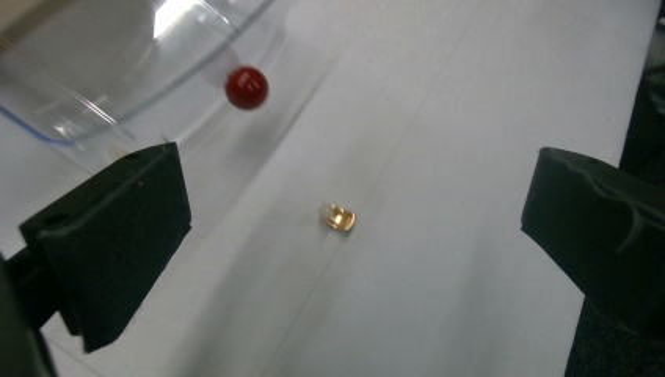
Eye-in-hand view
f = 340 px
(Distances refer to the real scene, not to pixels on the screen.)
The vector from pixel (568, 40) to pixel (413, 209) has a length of 161 millimetres.
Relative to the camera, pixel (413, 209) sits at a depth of 157 millimetres.
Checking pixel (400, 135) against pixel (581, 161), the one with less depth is pixel (581, 161).
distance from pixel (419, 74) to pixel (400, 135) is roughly 41 millimetres
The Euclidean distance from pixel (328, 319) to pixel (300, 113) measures 95 millimetres.
